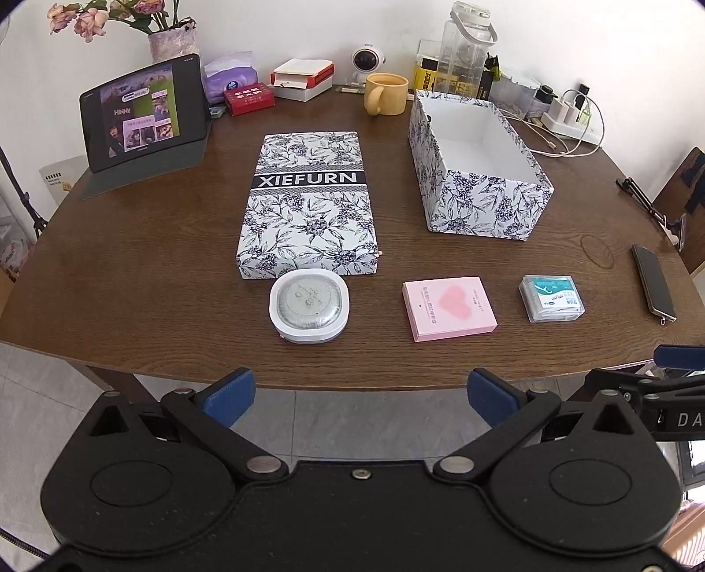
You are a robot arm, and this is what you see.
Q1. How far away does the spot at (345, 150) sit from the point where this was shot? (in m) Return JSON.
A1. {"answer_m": 0.476}

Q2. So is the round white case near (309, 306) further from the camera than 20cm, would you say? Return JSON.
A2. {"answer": true}

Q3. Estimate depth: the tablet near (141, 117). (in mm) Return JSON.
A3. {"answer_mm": 486}

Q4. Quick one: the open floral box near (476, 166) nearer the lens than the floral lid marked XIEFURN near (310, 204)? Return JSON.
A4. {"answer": false}

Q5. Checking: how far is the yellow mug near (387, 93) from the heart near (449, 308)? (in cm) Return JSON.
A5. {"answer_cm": 49.6}

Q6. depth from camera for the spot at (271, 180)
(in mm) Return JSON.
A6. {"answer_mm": 424}

